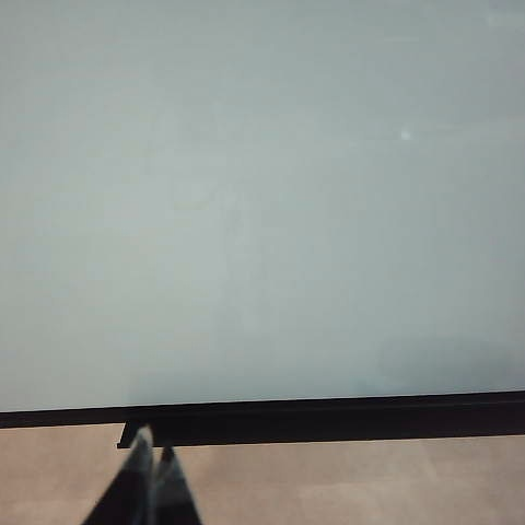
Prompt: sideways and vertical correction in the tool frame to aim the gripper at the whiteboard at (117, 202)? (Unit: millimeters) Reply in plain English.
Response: To center the whiteboard at (117, 202) on the tool axis, the gripper moves 64 millimeters to the left and 78 millimeters down.

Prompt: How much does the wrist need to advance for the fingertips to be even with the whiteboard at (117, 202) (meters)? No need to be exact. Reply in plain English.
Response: The remaining forward travel before the fingers are even with the whiteboard at (117, 202) is 0.33 meters.

